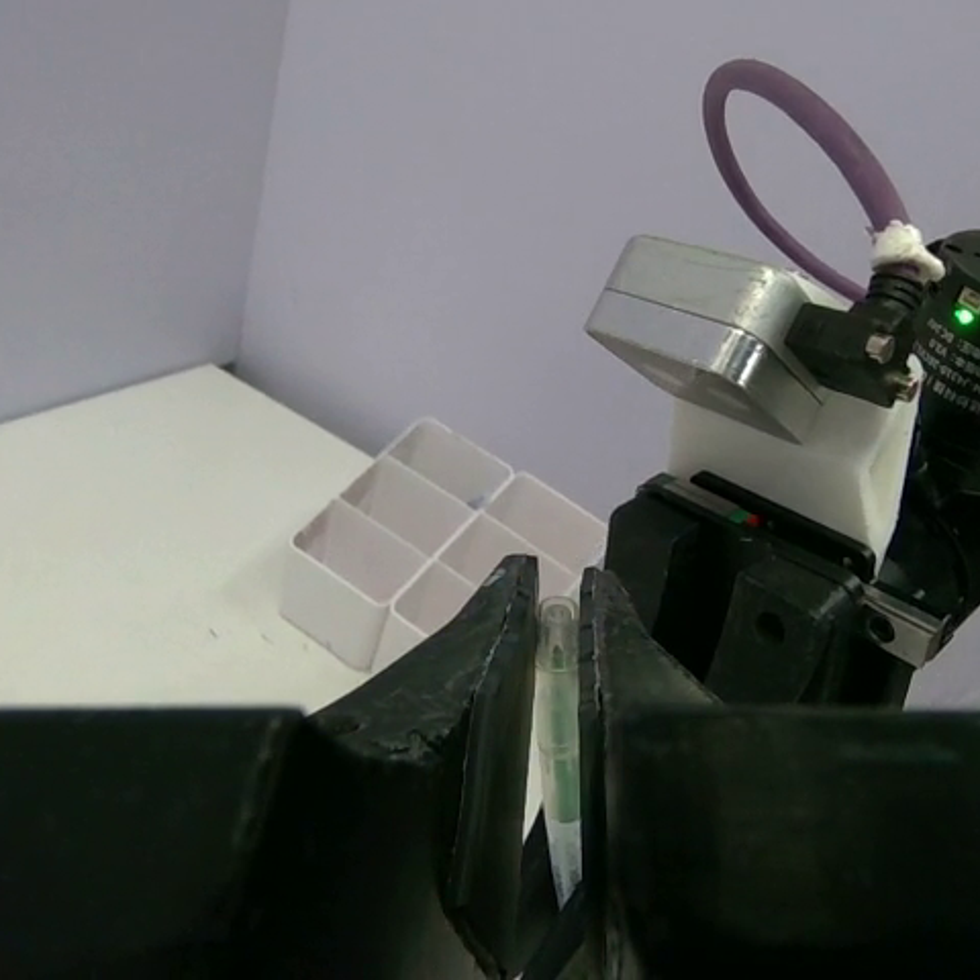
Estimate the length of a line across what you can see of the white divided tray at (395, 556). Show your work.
Actual size: about 20.0 cm
Edges: (337, 655), (528, 473)
Apparent size = sqrt((528 - 337)^2 + (655 - 473)^2) = 264 px
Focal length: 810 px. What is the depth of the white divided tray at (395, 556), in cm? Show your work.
Depth = focal length * actual size / apparent size = 810 * 20.0 / 264 = 61.4 cm
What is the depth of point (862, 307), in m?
0.141
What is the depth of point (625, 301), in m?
0.157
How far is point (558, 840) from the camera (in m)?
0.180
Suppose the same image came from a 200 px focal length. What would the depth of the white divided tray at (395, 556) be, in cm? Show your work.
Depth = focal length * actual size / apparent size = 200 * 20.0 / 264 = 15.2 cm
